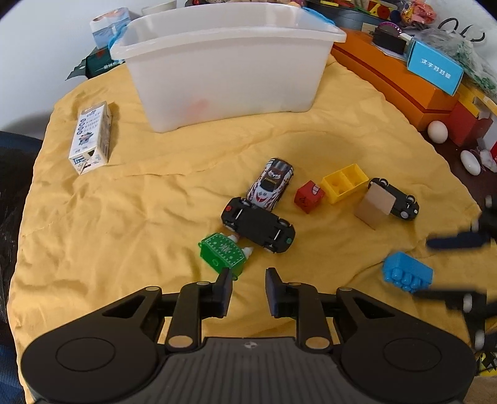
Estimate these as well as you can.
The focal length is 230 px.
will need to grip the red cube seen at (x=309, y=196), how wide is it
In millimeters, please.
Best guess: 28 millimeters.
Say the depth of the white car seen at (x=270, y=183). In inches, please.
About 8.7 inches from the camera.
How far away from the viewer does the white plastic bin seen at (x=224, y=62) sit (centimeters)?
Roughly 21.4 centimeters from the viewpoint.
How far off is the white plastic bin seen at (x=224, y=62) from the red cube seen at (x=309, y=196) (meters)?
Best guess: 0.175 meters.
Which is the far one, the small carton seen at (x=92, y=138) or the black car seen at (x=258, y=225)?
The more distant is the small carton.
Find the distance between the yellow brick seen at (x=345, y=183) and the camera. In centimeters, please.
Somewhere near 22.0 centimeters.
